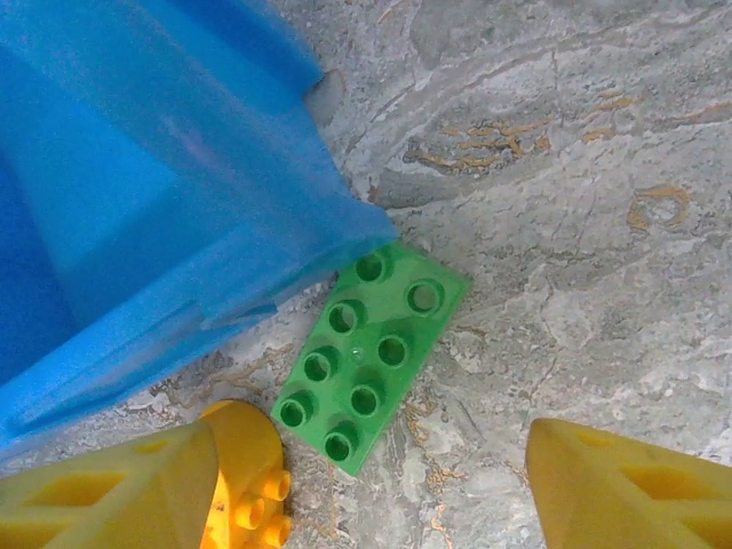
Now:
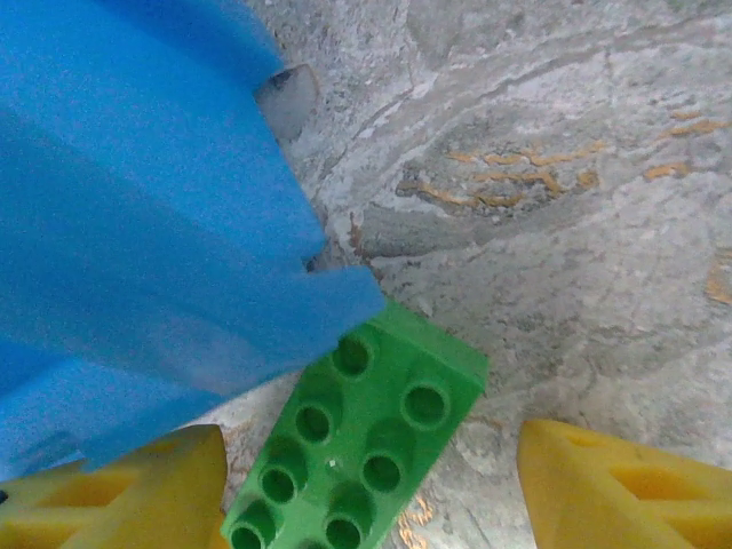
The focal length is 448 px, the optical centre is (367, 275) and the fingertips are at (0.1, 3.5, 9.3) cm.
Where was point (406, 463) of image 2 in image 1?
[409, 345]
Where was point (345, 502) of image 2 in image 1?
[365, 380]
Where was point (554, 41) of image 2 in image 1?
[515, 46]
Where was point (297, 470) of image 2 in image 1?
[330, 356]
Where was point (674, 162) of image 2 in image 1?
[602, 129]
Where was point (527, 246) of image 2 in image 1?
[500, 195]
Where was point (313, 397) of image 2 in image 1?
[342, 302]
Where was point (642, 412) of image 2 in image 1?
[587, 315]
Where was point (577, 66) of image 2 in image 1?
[532, 63]
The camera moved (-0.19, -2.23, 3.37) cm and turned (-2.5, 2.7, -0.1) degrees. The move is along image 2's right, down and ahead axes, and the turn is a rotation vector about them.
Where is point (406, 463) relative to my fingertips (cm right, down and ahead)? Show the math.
In image 1: (409, 345)
Lens distortion: small
Corrected for the turn = (409, 345) rotated by (2.5, -2.7, 0.1) degrees = (387, 325)
Disparity in y = 325 - 463 = -138 px
Pixels from centre = 325 - 275 = 50 px
Depth = (focal length × move down - pixels from centre × move ahead) / disparity = (448 × (-2.23) - 50 × 3.37) / (-138) = (-999.04 - 168.5) / (-138) = -1167.54 / (-138) = 8.5 cm
Right of the camera = (x - centre x) × depth / focal length = (406 - 367) × 8.5 / 448 = 0.7 cm
Down from the camera = (y - centre y) × depth / focal length = (463 - 275) × 8.5 / 448 = 3.6 cm
From the fingertips = (right, down, depth) - fingertips = (0.7, 3.6, 8.5) - (0.1, 3.5, 9.3) = (0.6, 0.1, -0.8) cm
Between the fingers? yes
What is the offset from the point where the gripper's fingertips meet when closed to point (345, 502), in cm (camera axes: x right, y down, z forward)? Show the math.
In image 1: (365, 380)
Lens distortion: small
Corrected for the turn = (365, 380) rotated by (2.5, -2.7, 0.1) degrees = (344, 360)
Disparity in y = 360 - 502 = -142 px
Pixels from centre = 360 - 275 = 85 px
Depth = (focal length × move down - pixels from centre × move ahead) / disparity = (448 × (-2.23) - 85 × 3.37) / (-142) = (-999.04 - 286.45) / (-142) = -1285.49 / (-142) = 9.1 cm
Right of the camera = (x - centre x) × depth / focal length = (345 - 367) × 9.1 / 448 = -0.4 cm
Down from the camera = (y - centre y) × depth / focal length = (502 - 275) × 9.1 / 448 = 4.6 cm
From the fingertips = (right, down, depth) - fingertips = (-0.4, 4.6, 9.1) - (0.1, 3.5, 9.3) = (-0.5, 1.1, -0.2) cm
Between the fingers? yes
